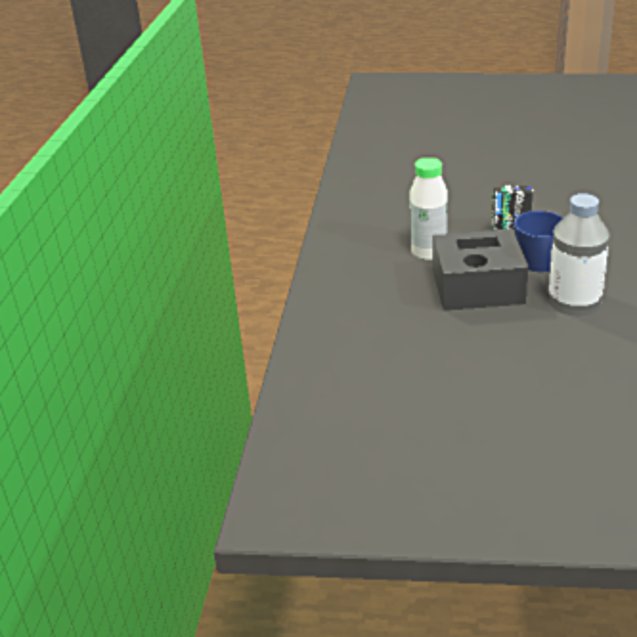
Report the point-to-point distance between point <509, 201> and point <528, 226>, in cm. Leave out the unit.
4.0
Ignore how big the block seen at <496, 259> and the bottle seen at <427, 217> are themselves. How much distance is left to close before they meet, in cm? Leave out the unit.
2.8
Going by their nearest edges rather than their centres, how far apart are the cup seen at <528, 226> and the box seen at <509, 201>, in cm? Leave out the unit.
2.3
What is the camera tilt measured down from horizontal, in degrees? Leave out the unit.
36
